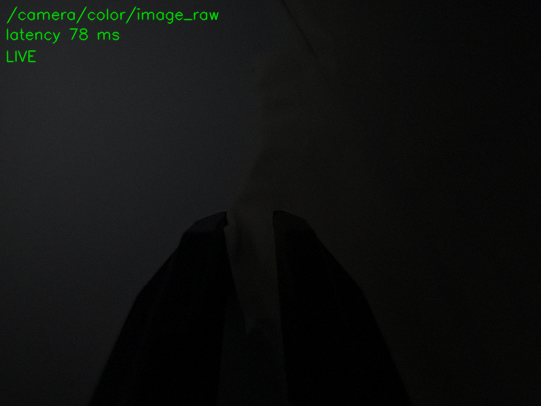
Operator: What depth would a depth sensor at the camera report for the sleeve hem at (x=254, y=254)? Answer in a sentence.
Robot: That's 9.3 cm.
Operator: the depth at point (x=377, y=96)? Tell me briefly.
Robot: Approximately 17.7 cm.
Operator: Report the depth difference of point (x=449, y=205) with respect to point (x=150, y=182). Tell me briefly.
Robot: 2.9 cm behind.
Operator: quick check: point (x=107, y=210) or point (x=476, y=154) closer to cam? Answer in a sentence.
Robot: Pretty sure it's point (x=107, y=210).
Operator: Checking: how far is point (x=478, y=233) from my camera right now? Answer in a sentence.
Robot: That's 13.7 cm.
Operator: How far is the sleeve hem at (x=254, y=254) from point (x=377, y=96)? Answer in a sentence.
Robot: The distance is about 15.0 cm.
